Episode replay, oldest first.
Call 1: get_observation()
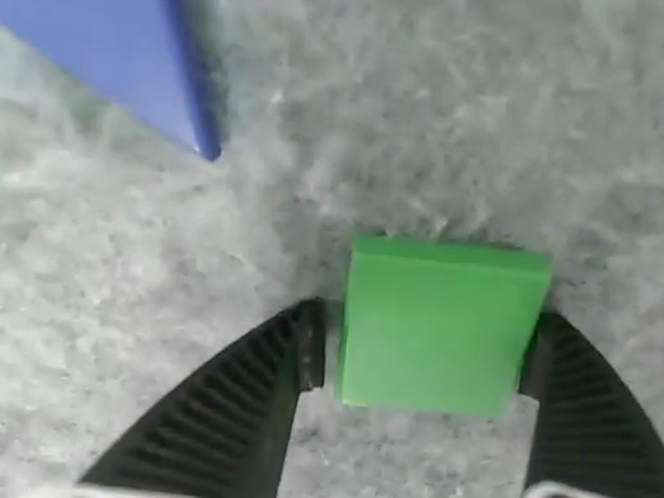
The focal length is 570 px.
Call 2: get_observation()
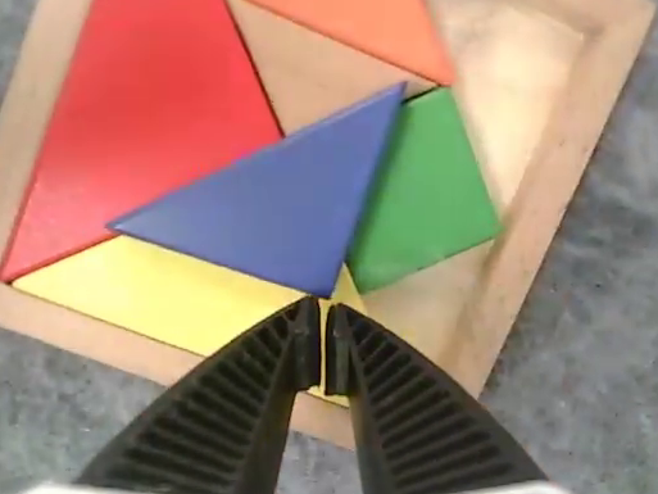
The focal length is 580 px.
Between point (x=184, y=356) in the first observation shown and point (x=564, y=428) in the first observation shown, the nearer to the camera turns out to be point (x=564, y=428) in the first observation shown.
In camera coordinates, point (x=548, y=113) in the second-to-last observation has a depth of 3.7 in.
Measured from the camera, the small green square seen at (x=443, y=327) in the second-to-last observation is 4.2 in away.
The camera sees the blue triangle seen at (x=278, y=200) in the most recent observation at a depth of 5.1 in.
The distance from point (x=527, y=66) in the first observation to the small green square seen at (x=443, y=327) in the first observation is 1.9 in.
